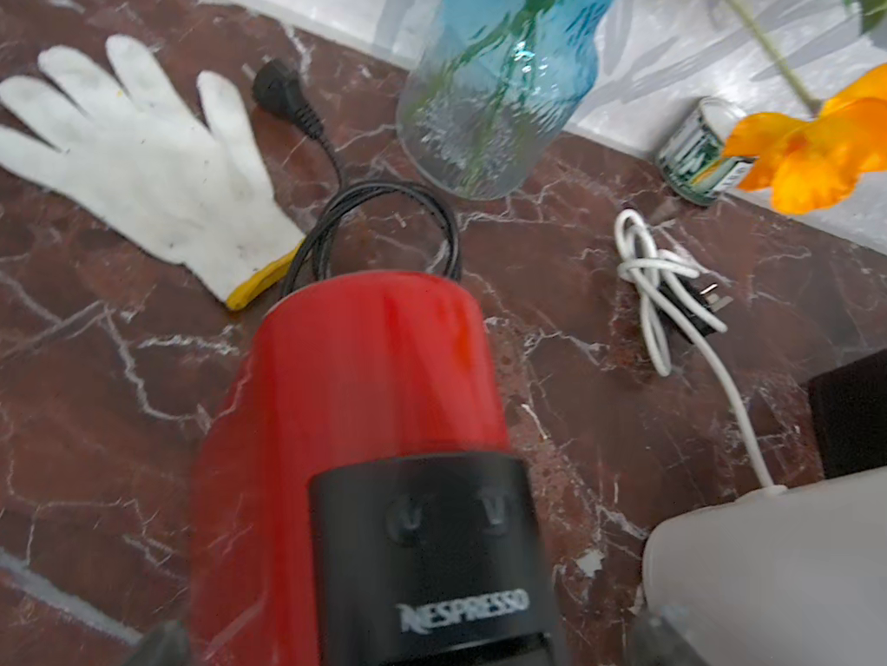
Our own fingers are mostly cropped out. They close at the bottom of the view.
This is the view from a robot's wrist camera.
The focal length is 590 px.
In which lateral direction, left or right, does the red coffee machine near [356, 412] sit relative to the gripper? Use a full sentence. The red coffee machine near [356, 412] lies to the gripper's left.
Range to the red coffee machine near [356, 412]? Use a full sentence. The z-distance from the camera to the red coffee machine near [356, 412] is 0.159m.
